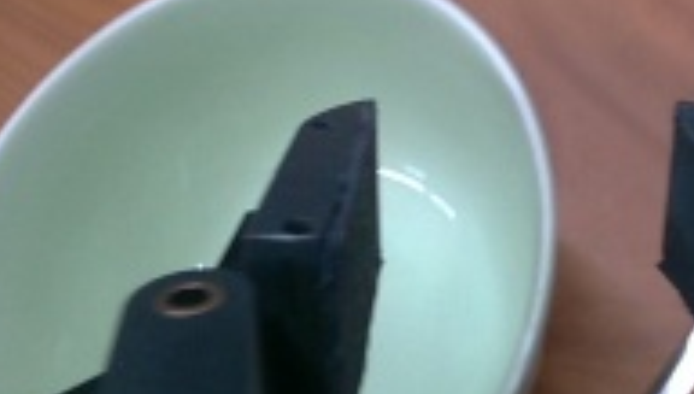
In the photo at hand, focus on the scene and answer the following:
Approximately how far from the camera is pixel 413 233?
19.5 centimetres

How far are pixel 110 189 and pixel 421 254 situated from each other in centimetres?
7.2

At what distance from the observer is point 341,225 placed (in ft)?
0.26

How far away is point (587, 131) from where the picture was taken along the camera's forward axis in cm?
18.7

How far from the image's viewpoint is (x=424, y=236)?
19.4 cm

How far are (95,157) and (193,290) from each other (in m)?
0.10

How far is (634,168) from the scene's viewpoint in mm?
179

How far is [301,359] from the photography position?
0.08 meters

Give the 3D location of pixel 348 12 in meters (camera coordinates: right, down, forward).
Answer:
(0.001, -0.036, 0.153)

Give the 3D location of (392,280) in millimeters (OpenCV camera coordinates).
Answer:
(12, 20, 194)

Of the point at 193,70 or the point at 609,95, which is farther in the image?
the point at 609,95

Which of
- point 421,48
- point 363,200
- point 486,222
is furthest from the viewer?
point 486,222

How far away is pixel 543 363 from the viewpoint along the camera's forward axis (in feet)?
0.56

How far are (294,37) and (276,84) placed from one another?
0.01 meters

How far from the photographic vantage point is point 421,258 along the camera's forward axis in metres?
0.19

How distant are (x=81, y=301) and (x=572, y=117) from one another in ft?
0.39

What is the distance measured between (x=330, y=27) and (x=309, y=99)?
1.9cm

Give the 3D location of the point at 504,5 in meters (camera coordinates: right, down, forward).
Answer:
(0.044, -0.053, 0.210)

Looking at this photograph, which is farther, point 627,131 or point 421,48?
point 627,131

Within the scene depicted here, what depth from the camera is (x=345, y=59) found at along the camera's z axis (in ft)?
0.53

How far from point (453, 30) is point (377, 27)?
0.061 ft

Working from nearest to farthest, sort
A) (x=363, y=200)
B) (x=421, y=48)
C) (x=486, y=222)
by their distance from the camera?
(x=363, y=200)
(x=421, y=48)
(x=486, y=222)

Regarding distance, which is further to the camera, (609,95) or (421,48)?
(609,95)
